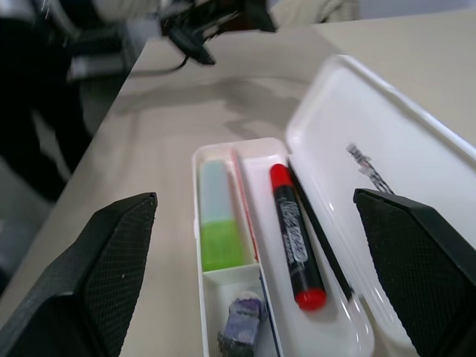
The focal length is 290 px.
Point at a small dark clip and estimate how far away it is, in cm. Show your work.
Position in the image: (242, 323)
Edge pixels: (226, 323), (259, 331)
Size in the image = √((259 − 226)² + (331 − 323)²) = 34 px
True size ≈ 1.5 cm
Distance from the camera = focal length × true size / size in the image = 290 × 1.5 / 34 = 12.8 cm
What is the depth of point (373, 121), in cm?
16.0
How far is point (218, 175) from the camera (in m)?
0.229
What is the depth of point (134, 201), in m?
0.086
